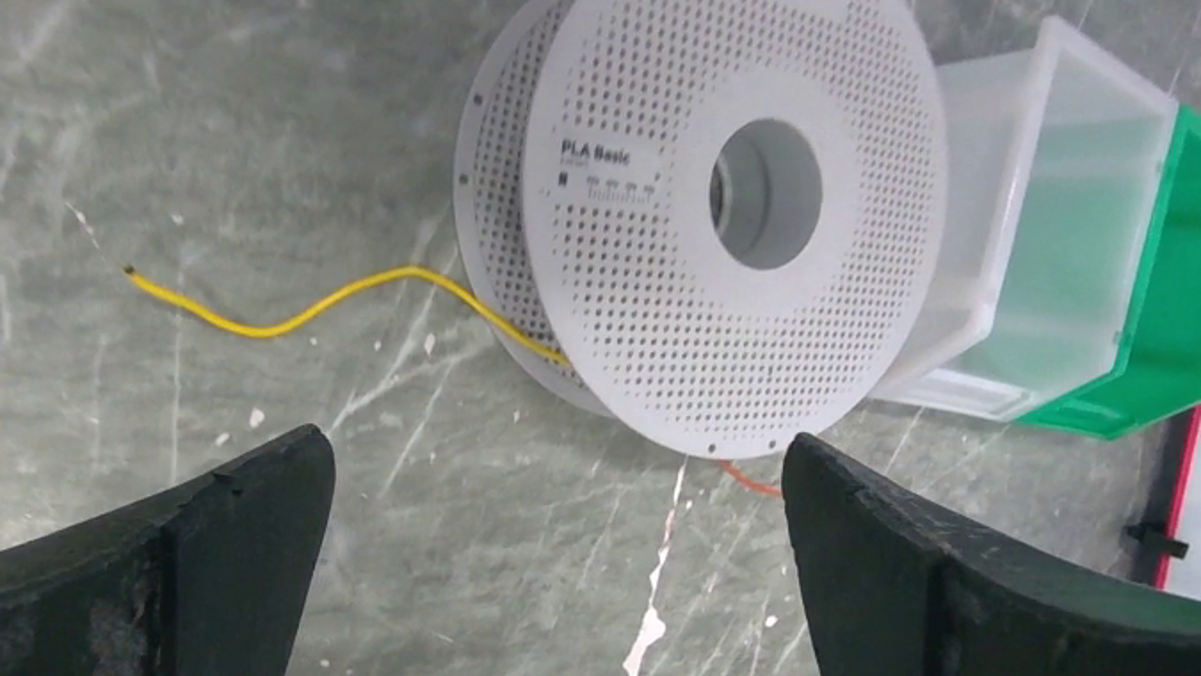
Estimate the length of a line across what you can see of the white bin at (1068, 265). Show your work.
True size ~ 20.3 cm
Edge pixels: (991, 419), (1071, 26)
Apparent size = sqrt((1071 - 991)**2 + (419 - 26)**2) = 401 px
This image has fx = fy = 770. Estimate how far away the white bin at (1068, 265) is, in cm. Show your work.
Distance = focal length * true size / apparent size = 770 * 20.3 / 401 = 39.0 cm
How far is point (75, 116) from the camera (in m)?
0.232
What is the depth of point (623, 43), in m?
0.243
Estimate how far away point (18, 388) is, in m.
0.236
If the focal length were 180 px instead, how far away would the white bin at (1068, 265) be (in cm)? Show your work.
Distance = focal length * true size / apparent size = 180 * 20.3 / 401 = 9.1 cm
